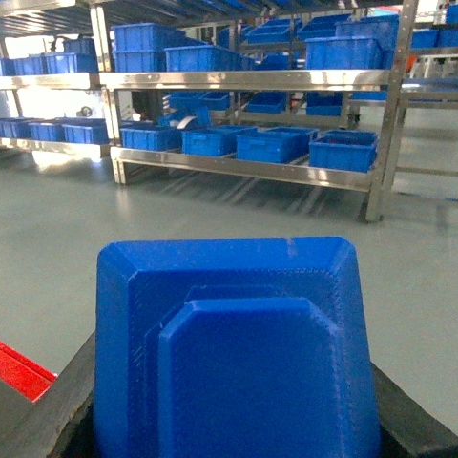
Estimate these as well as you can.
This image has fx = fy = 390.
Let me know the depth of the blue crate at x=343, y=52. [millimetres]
1998 millimetres.
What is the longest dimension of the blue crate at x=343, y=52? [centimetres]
It's 40.2 centimetres long.
